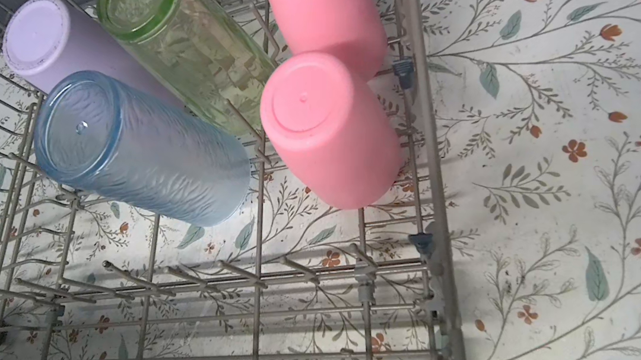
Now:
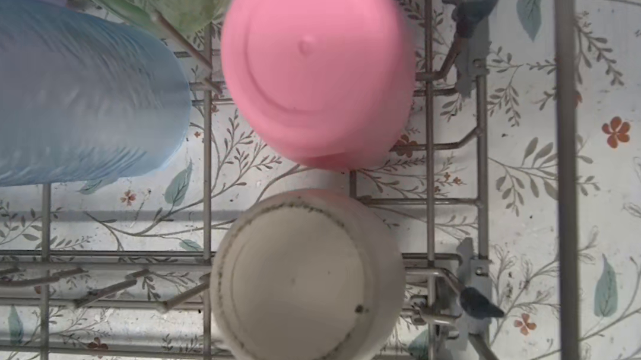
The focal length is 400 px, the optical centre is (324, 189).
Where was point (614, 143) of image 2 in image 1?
[575, 158]
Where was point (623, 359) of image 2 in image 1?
[626, 338]
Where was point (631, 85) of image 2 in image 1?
[579, 116]
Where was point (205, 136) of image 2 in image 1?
[259, 194]
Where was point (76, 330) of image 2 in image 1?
[165, 354]
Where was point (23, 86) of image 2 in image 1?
[159, 129]
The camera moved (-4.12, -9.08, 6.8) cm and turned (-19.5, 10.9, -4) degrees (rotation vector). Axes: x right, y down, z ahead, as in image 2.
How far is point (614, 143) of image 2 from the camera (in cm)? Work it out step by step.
Match in image 1: (575, 158)
Lens distortion: small
Without the rotation = (575, 158) rotated by (19.5, -10.9, 4) degrees = (499, 37)
Disparity in x = 499 - 614 = -115 px
Pixels from centre = 499 - 324 = 175 px
Depth = (focal length * move right - pixels from centre * move ahead) / disparity = (400 * (-4.12) - 175 * 6.8) / (-115) = (-1648 - 1190) / (-115) = -2838 / (-115) = 24.7 cm
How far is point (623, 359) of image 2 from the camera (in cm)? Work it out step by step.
Match in image 1: (626, 338)
Lens distortion: small, but non-square pixels can throw off triangulation
Estimated depth ≈ 24.0 cm
